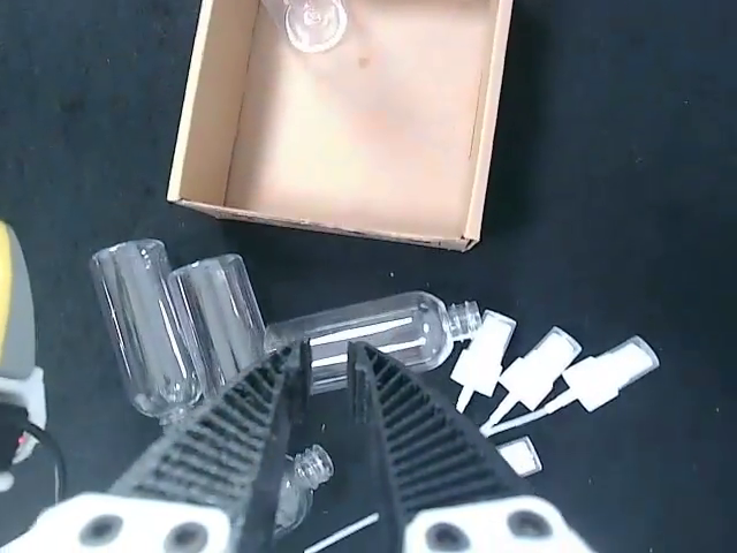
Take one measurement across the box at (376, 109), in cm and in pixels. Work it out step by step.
Actual size: about 15.6 cm
Endpoints: (187, 84), (494, 126)
Size in pixels = sqrt((494 - 187)^2 + (126 - 84)^2) = 310 px
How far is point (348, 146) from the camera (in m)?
0.302
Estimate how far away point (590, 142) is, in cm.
27.7
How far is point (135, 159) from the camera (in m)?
0.329
